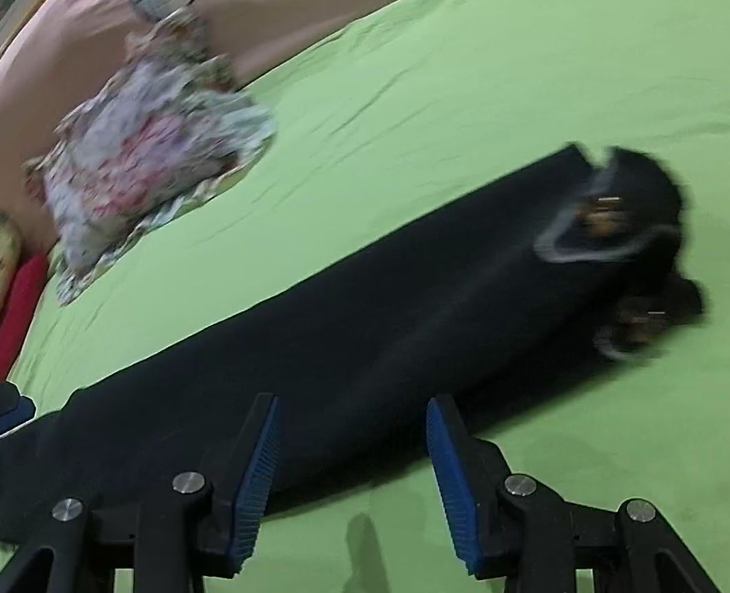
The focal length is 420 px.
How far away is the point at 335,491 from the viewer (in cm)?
16.4

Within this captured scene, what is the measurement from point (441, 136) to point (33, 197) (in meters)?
0.767

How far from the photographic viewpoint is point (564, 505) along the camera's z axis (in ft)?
0.233

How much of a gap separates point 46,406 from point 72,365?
0.068m

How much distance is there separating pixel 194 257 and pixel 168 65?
0.950ft

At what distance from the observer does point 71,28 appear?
42.0 centimetres

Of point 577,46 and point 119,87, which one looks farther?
point 119,87

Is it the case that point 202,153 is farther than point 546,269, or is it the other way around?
point 202,153

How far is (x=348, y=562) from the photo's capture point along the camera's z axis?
14.3cm

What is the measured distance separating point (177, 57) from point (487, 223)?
515mm

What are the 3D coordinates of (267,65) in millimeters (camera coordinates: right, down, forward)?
(-135, -325, 519)

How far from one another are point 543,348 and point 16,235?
3.170 feet

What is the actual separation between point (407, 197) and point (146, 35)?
0.469 m

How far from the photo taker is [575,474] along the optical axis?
0.123 metres

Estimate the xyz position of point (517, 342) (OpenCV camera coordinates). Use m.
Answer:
(0.050, 0.015, 0.130)

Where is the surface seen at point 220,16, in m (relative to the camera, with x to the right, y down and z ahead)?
(-0.198, -0.390, 0.465)

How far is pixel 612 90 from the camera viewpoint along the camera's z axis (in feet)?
0.754

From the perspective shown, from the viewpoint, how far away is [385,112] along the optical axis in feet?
1.194

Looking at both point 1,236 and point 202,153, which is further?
point 1,236

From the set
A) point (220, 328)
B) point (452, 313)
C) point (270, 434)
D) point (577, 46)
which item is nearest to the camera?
point (270, 434)

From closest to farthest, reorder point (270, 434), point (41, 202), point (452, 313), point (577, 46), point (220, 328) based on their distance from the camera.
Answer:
point (270, 434), point (452, 313), point (220, 328), point (577, 46), point (41, 202)

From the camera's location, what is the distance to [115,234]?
53.4 centimetres

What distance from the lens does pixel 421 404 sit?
14.3 cm
